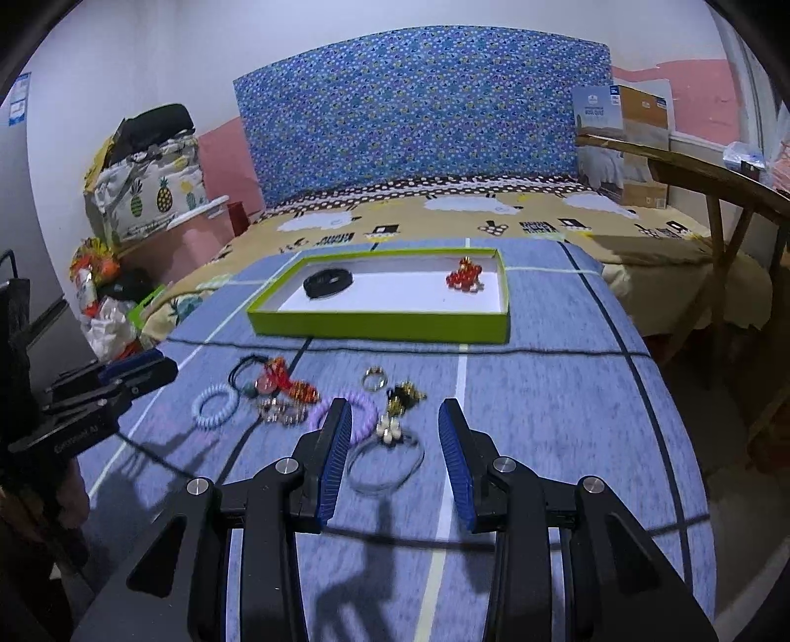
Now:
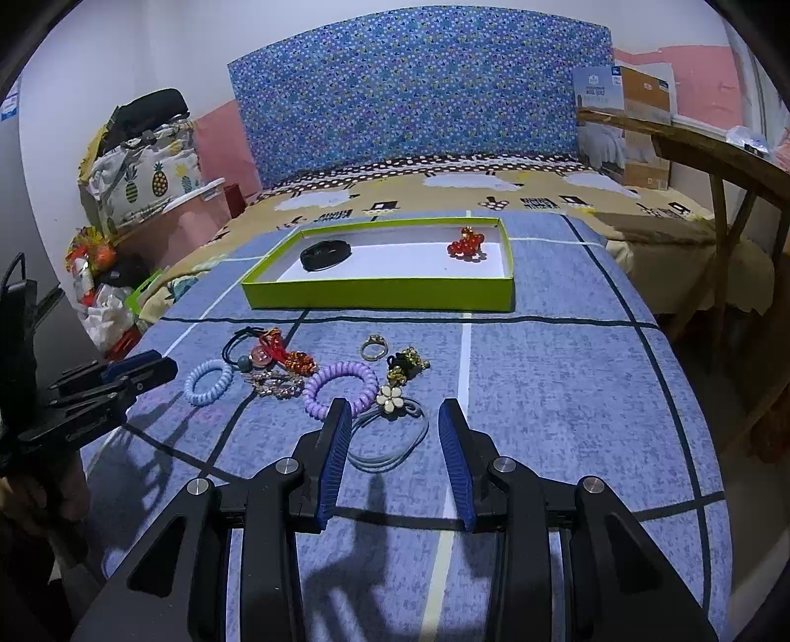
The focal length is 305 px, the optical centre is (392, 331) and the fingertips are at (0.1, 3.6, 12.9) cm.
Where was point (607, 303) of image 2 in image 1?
[599, 334]
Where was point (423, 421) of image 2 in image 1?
[419, 450]
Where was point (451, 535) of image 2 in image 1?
[442, 554]
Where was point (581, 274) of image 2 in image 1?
[576, 305]
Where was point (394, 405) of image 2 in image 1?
[392, 435]
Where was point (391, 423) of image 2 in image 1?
[389, 452]
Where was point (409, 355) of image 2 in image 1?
[407, 388]
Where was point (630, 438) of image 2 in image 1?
[615, 466]
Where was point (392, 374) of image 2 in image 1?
[391, 405]
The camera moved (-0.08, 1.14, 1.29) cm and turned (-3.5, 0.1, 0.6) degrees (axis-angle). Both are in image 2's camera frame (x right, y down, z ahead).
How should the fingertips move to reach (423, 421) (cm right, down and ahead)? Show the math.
In image 1: (419, 450)
Lens distortion: small
With the camera's turn undone = (419, 450) rotated by (3.5, -0.1, -0.6) degrees = (419, 429)
Parallax in y = 429 - 421 = 8 px, too small to triangulate
Estimated depth ≈ 17.9 cm
Right of the camera ≈ 1.9 cm
Down from the camera ≈ 5.5 cm
Offset = (right, down, depth) - fingertips = (1.9, 5.5, 17.9) - (0.1, 3.6, 12.9) = (1.8, 1.9, 5.0) cm
Between the fingers? no
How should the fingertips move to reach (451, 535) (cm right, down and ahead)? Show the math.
In image 1: (442, 554)
Lens distortion: too large to triangulate
Estimated depth ≈ 12.1 cm
Right of the camera ≈ 2.8 cm
Down from the camera ≈ 9.8 cm
Offset = (right, down, depth) - fingertips = (2.8, 9.8, 12.1) - (0.1, 3.6, 12.9) = (2.7, 6.2, -0.8) cm
Between the fingers? no
